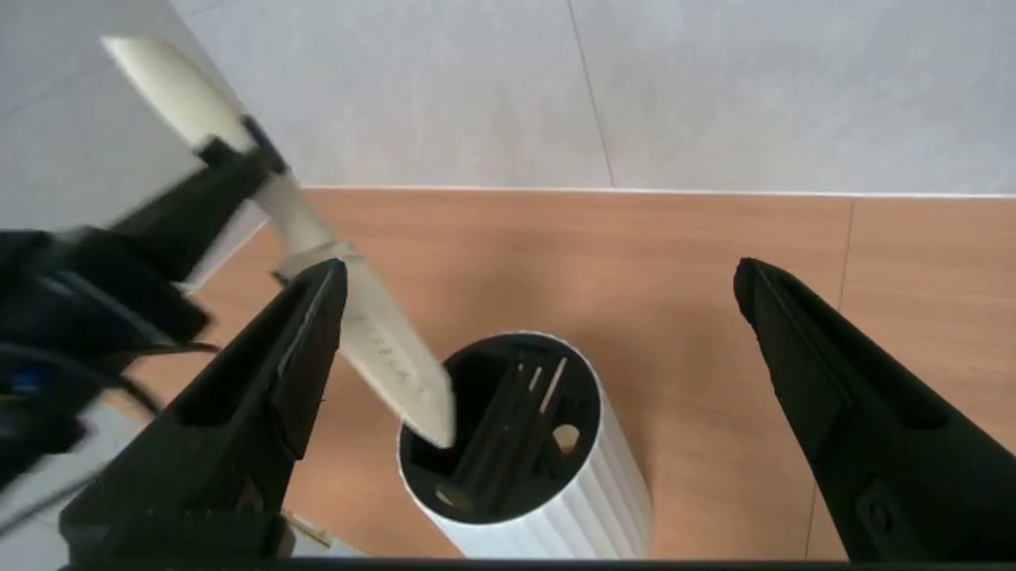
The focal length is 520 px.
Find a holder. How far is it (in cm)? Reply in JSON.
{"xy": [532, 468], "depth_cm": 32.6}
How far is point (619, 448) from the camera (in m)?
0.366
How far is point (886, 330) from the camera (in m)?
0.487
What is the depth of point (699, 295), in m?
0.597
